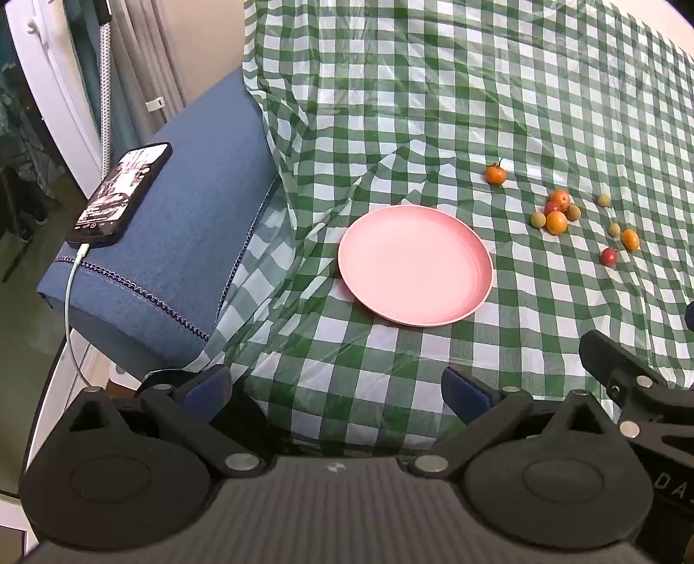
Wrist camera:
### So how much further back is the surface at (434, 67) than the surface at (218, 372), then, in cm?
38.8 cm more distance.

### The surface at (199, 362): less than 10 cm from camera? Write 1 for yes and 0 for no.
0

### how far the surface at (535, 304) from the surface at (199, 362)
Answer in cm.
Just about 40.5 cm.

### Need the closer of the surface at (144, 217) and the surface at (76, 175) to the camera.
Should be the surface at (144, 217).

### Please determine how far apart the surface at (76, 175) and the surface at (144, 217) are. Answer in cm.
My estimate is 85.2 cm.

